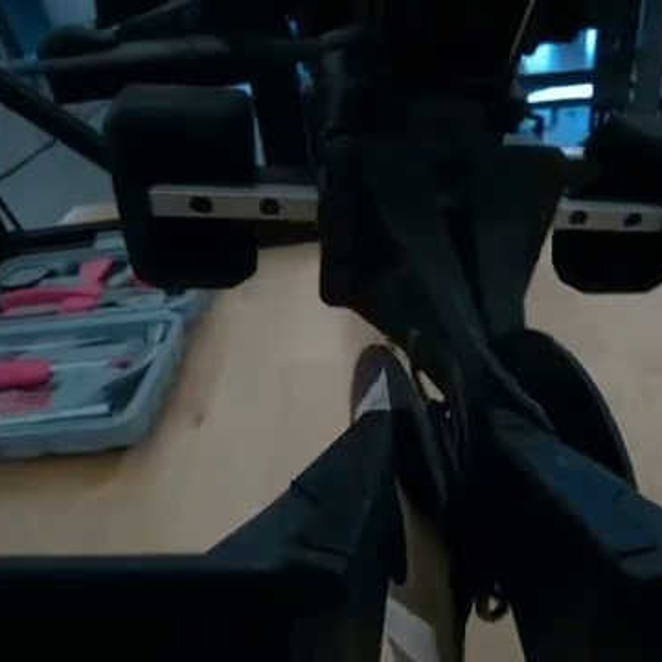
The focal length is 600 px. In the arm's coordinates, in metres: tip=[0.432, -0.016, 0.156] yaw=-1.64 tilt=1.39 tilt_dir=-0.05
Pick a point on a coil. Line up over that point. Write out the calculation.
Coil: at (433, 433)
Going straight down, the gripper lands at: (441, 435)
Offset right in the image ≈ -0.001 m
Offset up in the image ≈ 0.000 m
Image right, in the arm's axes = (cos(yaw), sin(yaw)) = (cos(-1.64), sin(-1.64)) = (-0.069, -0.998)
Image up, in the arm's axes = (-sin(yaw), cos(yaw)) = (0.998, -0.069)
Move = offset right × image right + offset up × image up = -0.001 × (-0.069, -0.998) + 0.000 × (0.998, -0.069) = (0.000, 0.001) m
Target = tip + move = (0.432, -0.016) + (0.000, 0.001) = (0.432, -0.015) m
Distance to move = √(0.000² + 0.001²) = 0.001 m
Already lined up (within 0.02 m)? 0.001 < 0.02, so yes
